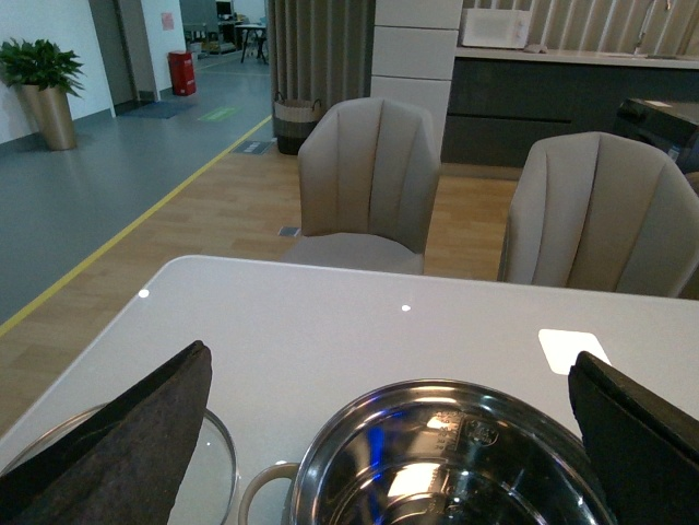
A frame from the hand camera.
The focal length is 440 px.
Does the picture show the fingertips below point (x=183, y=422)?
No.

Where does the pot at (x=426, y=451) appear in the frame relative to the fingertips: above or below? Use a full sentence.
The pot at (x=426, y=451) appears below the fingertips in the frame.

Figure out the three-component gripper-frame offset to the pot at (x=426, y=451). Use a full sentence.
Relative to the gripper's fingertips, the pot at (x=426, y=451) is positioned 60 mm right, 261 mm down and 174 mm forward.

